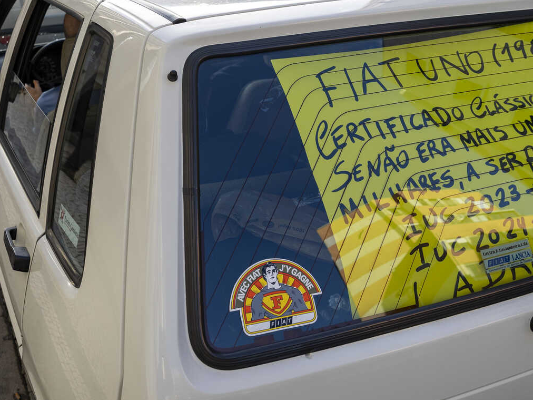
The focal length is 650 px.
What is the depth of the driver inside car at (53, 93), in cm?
230.9
